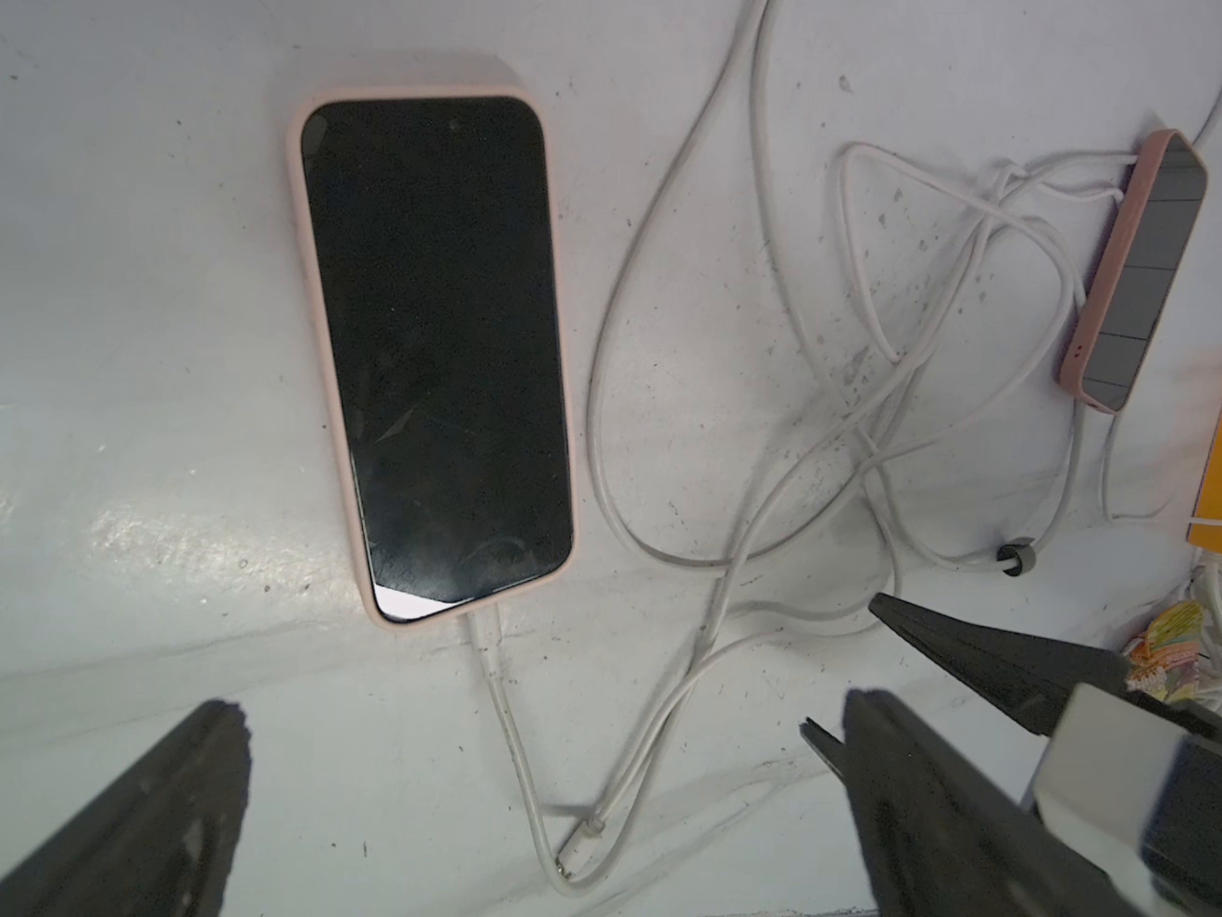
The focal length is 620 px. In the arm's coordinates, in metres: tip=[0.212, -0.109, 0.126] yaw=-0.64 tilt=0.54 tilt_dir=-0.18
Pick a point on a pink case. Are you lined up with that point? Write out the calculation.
Pink case: pixel (420, 89)
Going straight down, the gripper lands at: (358, 478)
Error right in the picture ≈ 0.025 m
Error up in the picture ≈ 0.101 m
Picture right, in the arm's axes = (cos(yaw), sin(yaw)) = (cos(-0.64), sin(-0.64)) = (0.802, -0.597)
Picture up, in the arm's axes = (-sin(yaw), cos(yaw)) = (0.597, 0.802)
Move = error right · picture right + error up · picture up = 0.025 · (0.802, -0.597) + 0.101 · (0.597, 0.802) = (0.080, 0.066) m
Target = tip + move = (0.212, -0.109) + (0.080, 0.066) = (0.292, -0.043) m
Length of the move = √(0.080² + 0.066²) = 0.104 m
Lined up (within 0.02 m)? 0.104 ≥ 0.02, so no
